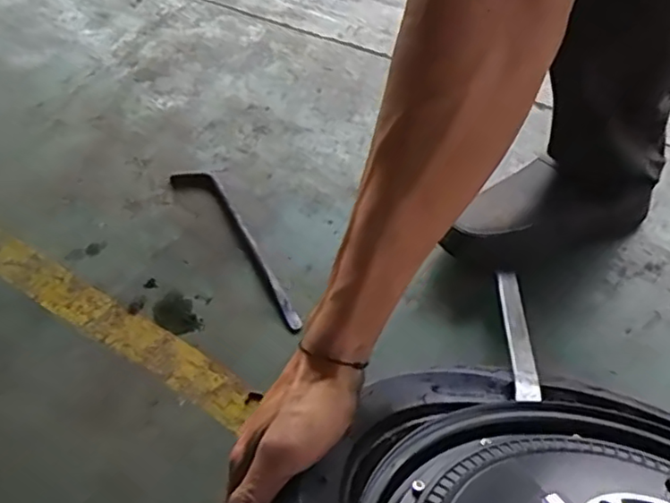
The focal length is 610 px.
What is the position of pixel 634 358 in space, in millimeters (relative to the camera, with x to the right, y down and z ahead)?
(292, 104, 607)

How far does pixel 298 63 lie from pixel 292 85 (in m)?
0.063

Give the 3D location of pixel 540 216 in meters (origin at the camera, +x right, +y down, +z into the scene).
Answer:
(0.210, -0.036, 0.634)

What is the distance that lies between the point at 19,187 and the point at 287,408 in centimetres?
59.9

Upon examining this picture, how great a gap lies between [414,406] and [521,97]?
22.7cm

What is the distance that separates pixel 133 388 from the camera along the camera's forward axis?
1.917 feet

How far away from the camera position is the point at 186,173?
785mm

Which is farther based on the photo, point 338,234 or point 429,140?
point 338,234

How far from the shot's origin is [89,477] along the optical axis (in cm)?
53.5

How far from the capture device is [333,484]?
1.125ft

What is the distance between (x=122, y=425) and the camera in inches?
22.20

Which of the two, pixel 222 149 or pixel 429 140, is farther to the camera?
pixel 222 149

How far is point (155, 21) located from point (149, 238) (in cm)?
50.3

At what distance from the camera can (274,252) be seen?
2.260 ft

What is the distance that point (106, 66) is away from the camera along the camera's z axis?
36.59 inches

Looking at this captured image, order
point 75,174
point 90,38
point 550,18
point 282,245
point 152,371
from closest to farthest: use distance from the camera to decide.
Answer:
point 550,18
point 152,371
point 282,245
point 75,174
point 90,38

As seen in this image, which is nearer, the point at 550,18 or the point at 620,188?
the point at 550,18

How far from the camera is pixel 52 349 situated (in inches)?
24.00

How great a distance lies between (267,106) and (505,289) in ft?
1.490

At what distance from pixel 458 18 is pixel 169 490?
439 mm

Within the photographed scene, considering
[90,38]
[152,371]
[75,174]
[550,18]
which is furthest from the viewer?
[90,38]

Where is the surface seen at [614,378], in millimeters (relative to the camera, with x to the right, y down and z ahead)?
(269, 122, 601)

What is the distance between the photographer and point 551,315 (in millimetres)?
639
